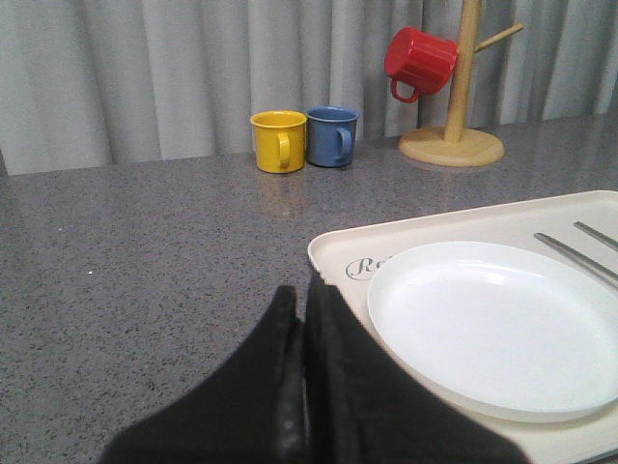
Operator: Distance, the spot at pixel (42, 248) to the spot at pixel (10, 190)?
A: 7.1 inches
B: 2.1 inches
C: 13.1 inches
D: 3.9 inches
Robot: A
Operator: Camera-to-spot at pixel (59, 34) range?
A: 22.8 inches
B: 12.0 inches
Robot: A
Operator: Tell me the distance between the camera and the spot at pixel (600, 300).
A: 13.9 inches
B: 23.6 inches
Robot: A
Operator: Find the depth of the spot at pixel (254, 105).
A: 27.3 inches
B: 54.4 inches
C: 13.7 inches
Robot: A
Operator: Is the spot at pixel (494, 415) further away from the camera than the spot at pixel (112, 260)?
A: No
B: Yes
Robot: A
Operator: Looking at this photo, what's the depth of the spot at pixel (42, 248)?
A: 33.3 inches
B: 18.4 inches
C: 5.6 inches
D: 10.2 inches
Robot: B
